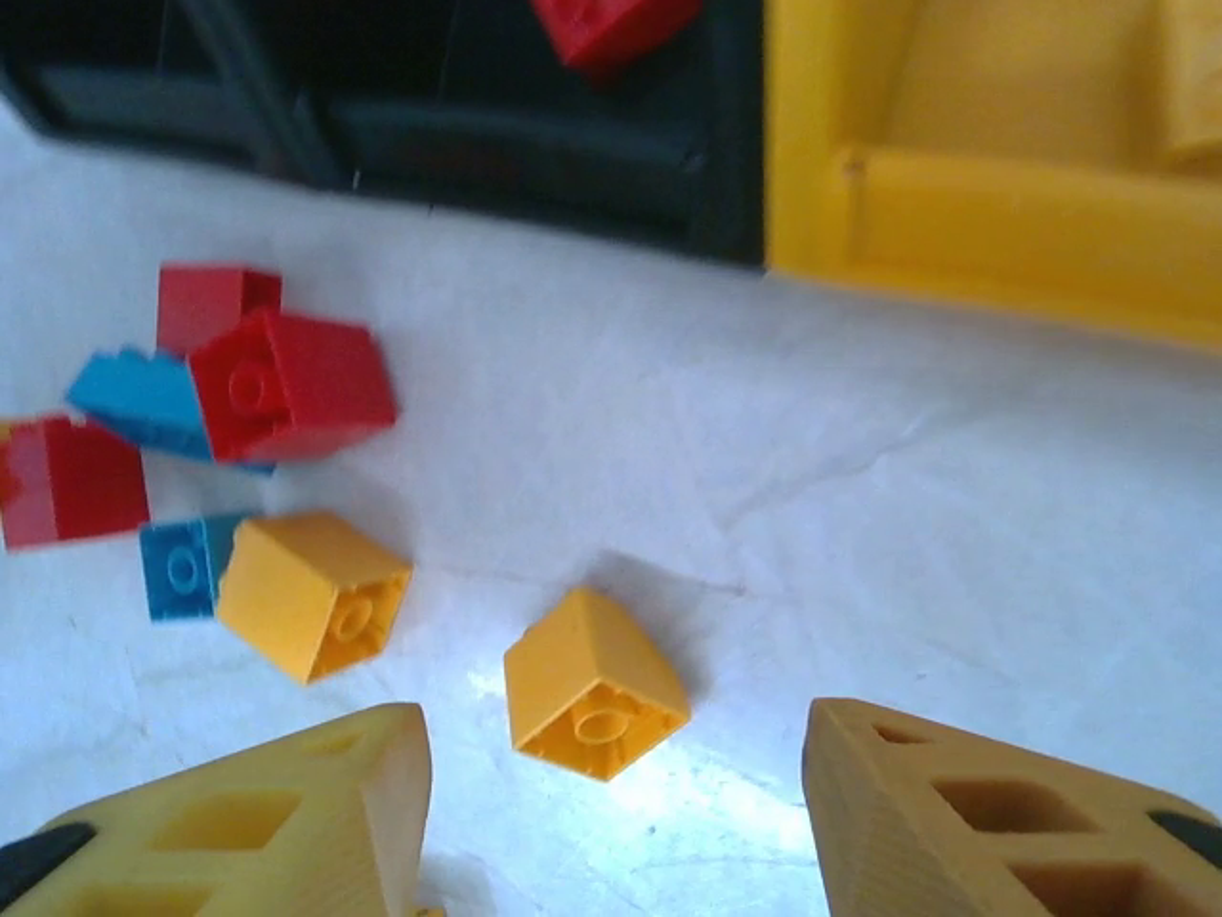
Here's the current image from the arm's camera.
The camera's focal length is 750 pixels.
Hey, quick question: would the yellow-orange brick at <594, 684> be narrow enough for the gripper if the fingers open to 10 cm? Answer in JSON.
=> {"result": true}
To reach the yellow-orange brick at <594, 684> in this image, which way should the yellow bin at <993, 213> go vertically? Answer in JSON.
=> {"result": "down"}
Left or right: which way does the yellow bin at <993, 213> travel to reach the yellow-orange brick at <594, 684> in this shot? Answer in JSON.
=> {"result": "left"}
